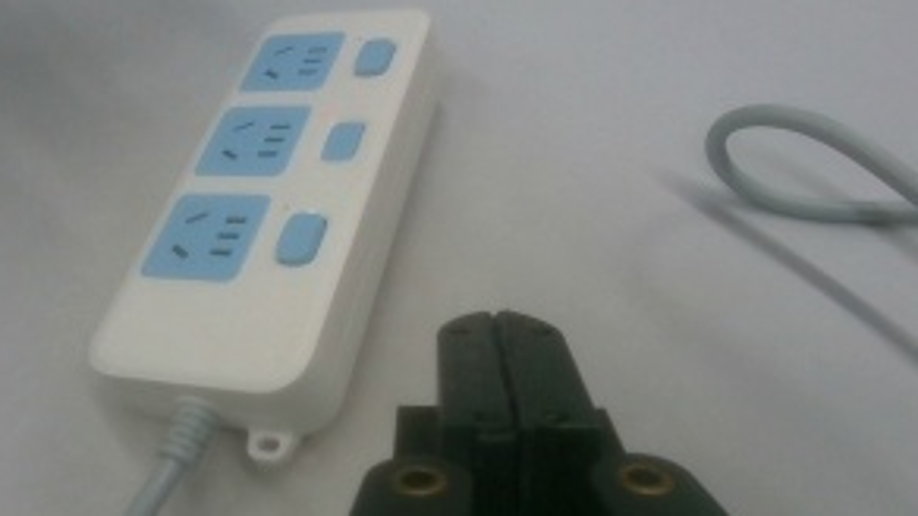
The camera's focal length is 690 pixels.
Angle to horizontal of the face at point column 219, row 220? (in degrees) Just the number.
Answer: 9
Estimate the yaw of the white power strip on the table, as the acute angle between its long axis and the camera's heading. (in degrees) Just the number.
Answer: 10
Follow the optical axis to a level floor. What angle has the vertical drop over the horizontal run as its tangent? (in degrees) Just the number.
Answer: 54
